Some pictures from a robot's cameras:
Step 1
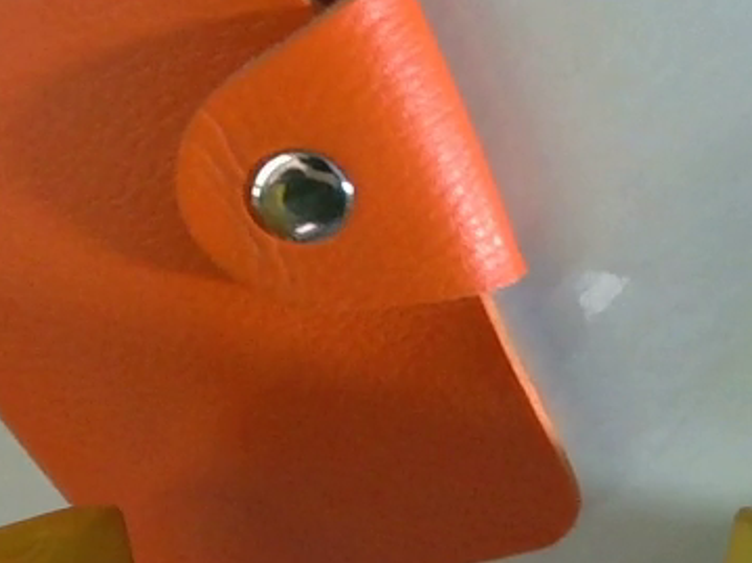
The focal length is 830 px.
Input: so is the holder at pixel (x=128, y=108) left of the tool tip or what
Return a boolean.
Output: true
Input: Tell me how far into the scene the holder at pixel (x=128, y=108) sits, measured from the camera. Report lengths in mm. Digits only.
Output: 84
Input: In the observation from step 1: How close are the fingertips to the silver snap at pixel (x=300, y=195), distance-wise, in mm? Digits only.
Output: 44
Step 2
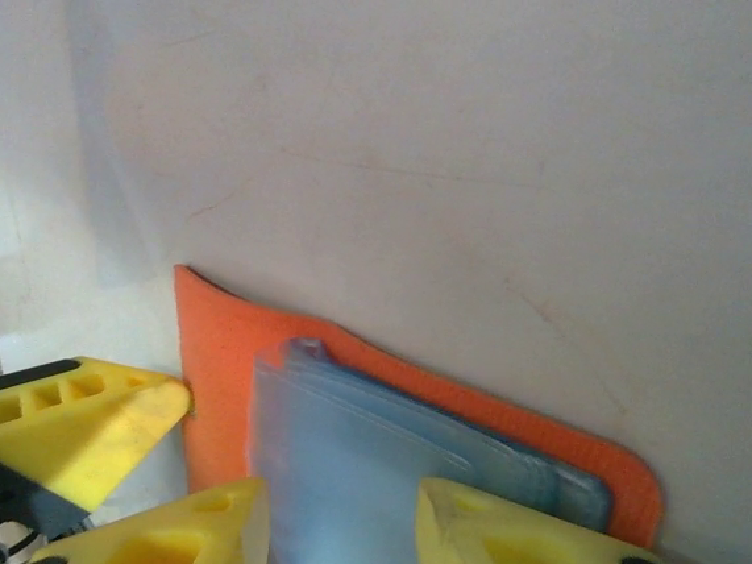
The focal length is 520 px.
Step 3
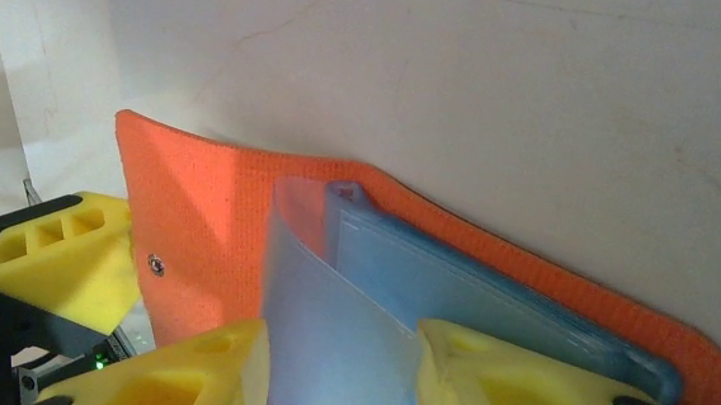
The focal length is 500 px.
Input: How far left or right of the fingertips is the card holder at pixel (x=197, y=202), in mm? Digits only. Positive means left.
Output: +39
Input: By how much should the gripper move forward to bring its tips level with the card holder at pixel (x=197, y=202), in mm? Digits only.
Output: 48
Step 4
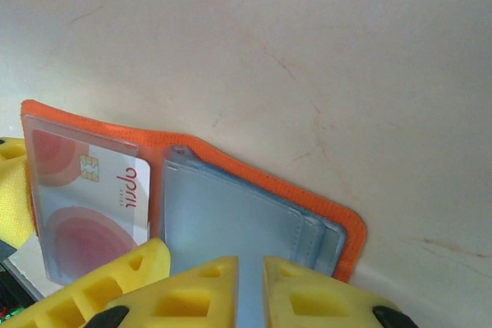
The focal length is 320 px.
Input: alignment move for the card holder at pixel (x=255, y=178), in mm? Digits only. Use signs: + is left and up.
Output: -2, +15
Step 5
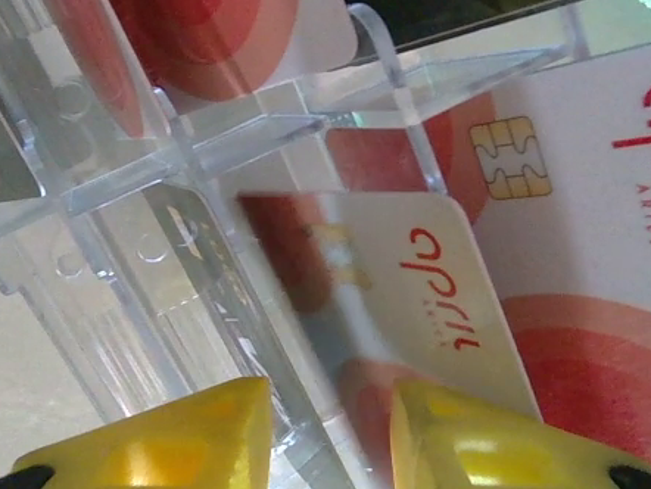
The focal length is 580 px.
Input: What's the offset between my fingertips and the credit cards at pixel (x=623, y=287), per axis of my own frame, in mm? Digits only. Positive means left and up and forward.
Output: -37, +28, -7
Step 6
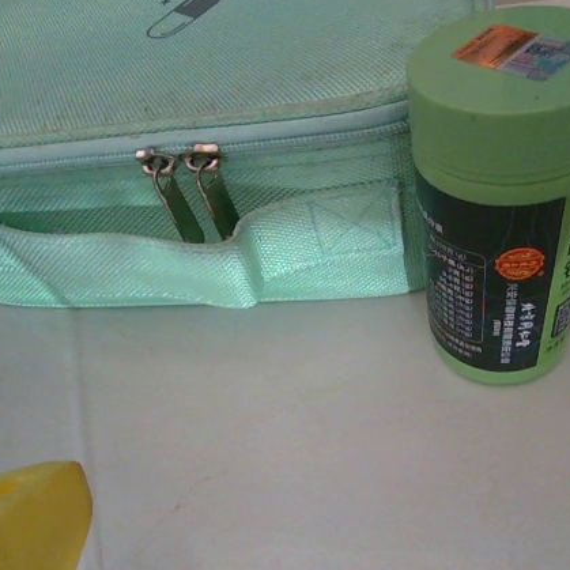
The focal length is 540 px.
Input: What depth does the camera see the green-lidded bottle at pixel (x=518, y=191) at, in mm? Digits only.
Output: 120
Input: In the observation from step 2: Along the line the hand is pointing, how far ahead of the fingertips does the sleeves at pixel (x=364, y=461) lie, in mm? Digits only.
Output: 14
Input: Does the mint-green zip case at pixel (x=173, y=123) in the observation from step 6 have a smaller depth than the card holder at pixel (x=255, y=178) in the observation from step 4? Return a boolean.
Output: false
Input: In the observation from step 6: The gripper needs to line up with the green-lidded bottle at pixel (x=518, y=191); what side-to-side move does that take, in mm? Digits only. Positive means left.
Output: -37
